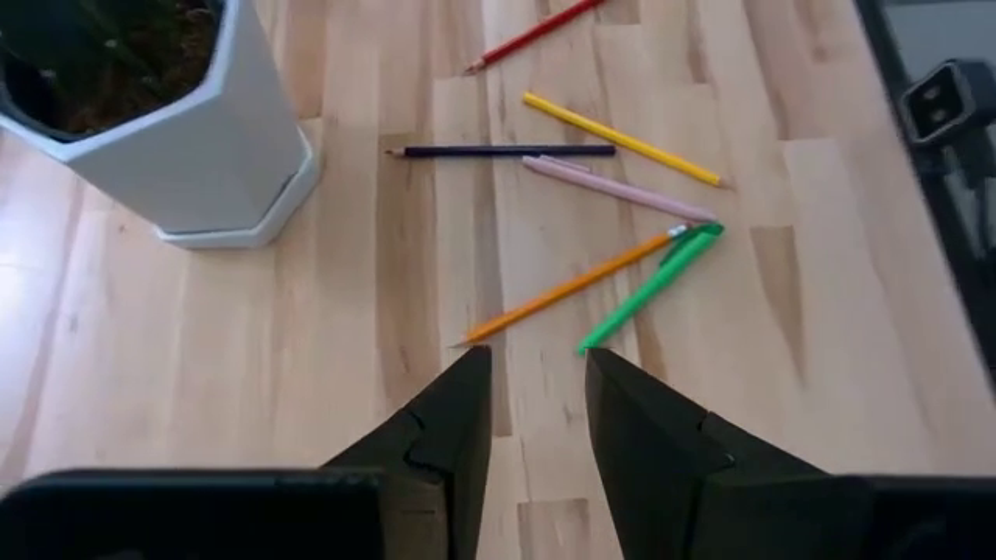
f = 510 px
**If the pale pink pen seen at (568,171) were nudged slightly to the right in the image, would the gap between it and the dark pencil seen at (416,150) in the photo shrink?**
no

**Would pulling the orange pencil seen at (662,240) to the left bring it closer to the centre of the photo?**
yes

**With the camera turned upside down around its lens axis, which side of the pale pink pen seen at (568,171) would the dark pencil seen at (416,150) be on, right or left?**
right

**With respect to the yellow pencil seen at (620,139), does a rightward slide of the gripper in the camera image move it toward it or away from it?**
toward it

